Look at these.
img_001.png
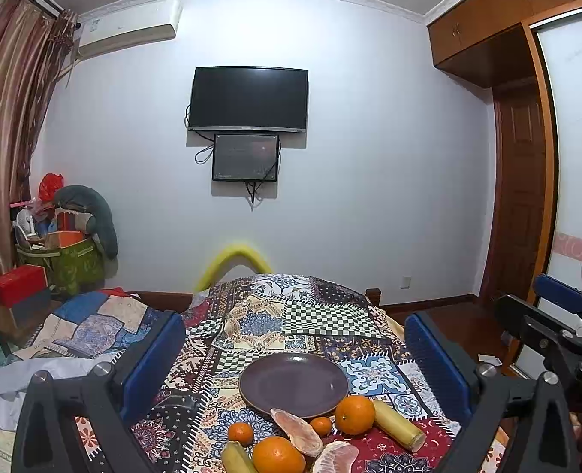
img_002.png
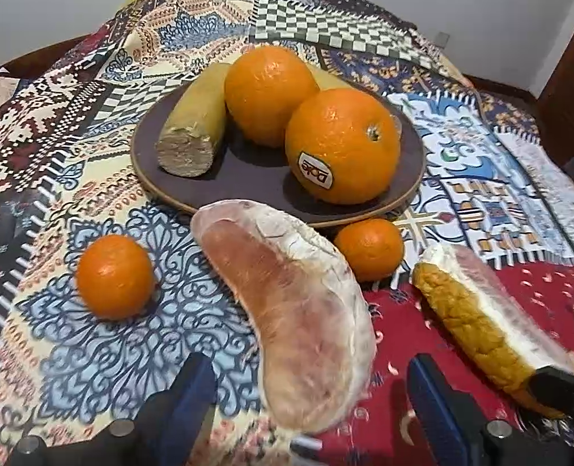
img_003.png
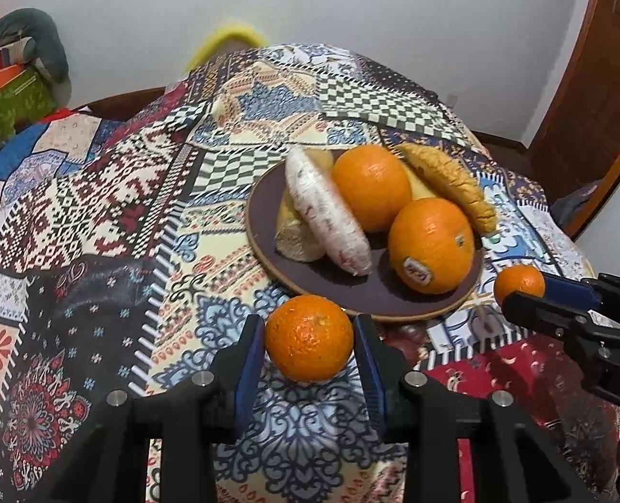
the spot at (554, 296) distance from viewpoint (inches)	5
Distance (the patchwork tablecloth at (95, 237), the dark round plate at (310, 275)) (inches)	6
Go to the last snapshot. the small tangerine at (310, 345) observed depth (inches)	4
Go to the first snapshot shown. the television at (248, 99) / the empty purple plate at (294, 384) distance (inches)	59
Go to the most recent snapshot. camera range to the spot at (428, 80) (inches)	54
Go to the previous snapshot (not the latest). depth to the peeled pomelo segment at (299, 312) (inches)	5
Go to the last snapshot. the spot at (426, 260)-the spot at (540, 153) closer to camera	spot at (426, 260)
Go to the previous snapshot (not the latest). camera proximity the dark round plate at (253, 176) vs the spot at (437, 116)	dark round plate at (253, 176)
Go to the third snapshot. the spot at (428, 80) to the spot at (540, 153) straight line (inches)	42
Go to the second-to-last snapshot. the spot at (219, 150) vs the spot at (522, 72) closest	spot at (219, 150)
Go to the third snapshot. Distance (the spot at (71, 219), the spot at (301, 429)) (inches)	10
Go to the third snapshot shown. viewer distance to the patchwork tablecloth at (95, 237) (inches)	7
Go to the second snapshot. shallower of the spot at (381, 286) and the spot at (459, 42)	spot at (381, 286)
